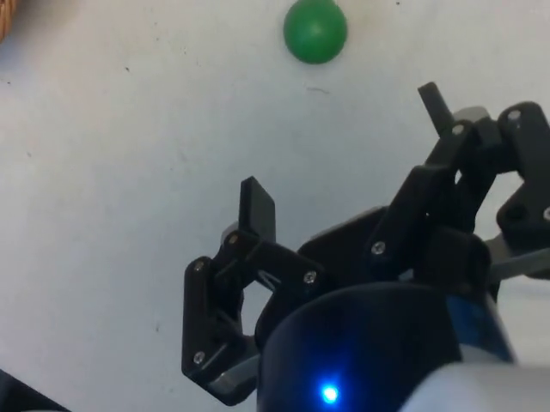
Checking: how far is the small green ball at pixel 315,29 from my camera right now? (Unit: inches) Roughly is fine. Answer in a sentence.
I'd estimate 13 in.
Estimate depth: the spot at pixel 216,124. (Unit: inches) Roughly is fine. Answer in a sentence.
It's about 17 in away.
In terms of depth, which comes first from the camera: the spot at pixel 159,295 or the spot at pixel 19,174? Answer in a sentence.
The spot at pixel 19,174 is in front.
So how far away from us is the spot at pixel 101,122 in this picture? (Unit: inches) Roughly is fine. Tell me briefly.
17 in.
